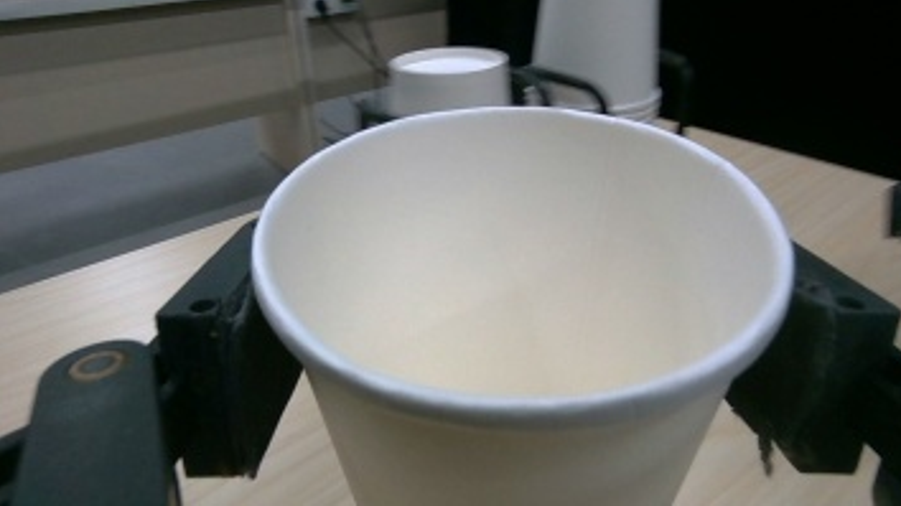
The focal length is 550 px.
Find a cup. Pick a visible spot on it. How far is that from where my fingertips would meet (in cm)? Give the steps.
Where the fingertips would meet: pixel (502, 238), depth ≈ 11.4 cm
Cup: pixel (525, 260), depth ≈ 10.1 cm
Forward = object depth - fingertip depth = 10.1 - 11.4 = -1.3 cm
Right of the fingertips ≈ 0.3 cm
Down from the fingertips ≈ 0.3 cm
Distance = √(forward² + right² + down²) = √((-1.3)² + 0.3² + 0.3²) = 1.4 cm
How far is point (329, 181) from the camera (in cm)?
8.6
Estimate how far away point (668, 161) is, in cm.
8.6
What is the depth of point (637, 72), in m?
0.293
